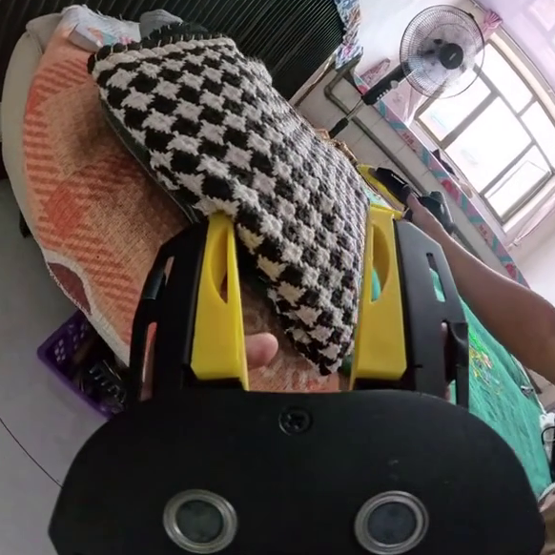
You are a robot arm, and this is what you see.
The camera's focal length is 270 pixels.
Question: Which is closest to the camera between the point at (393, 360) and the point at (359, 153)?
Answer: The point at (393, 360) is closer.

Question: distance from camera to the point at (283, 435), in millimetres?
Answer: Its depth is about 52 millimeters.

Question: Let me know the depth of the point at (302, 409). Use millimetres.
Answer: The point at (302, 409) sits about 56 millimeters away.

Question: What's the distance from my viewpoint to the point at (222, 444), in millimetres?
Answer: About 51 millimeters.

